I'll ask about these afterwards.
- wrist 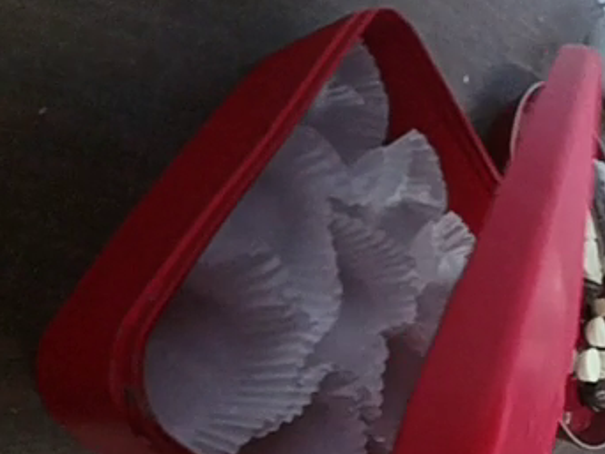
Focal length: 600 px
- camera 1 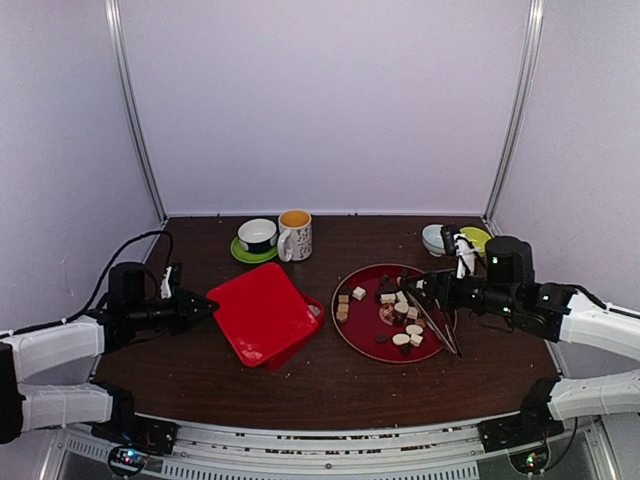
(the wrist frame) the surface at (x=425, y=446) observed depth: 0.07 m
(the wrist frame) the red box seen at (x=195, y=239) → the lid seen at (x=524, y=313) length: 0.08 m
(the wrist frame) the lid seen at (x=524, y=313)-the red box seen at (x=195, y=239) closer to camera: the lid
